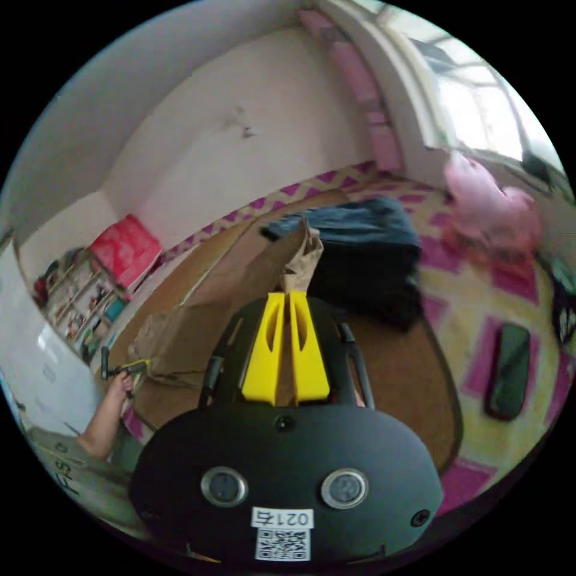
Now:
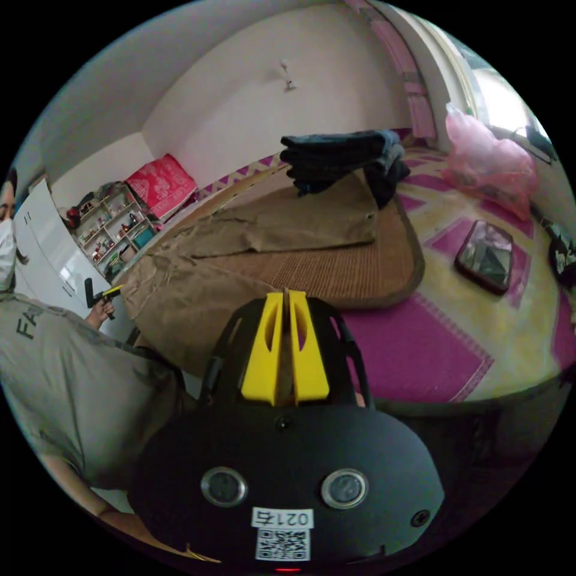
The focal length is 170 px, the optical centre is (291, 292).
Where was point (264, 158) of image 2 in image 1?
[228, 214]
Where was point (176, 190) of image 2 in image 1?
[141, 255]
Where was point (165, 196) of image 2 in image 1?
[131, 262]
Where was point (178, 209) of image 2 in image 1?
[145, 276]
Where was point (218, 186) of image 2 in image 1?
[184, 247]
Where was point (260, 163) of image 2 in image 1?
[225, 220]
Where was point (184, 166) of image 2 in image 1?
[147, 227]
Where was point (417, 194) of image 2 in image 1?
[428, 274]
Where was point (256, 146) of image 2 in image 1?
[219, 202]
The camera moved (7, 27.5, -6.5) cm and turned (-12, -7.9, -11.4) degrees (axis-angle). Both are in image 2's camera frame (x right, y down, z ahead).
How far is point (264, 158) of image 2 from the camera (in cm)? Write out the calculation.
Same point in image 1: (228, 214)
Lens distortion: too large to triangulate
Depth ≈ 182.0 cm
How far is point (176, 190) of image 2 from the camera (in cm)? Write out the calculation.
Same point in image 1: (141, 255)
Lens distortion: too large to triangulate
Depth ≈ 226.7 cm
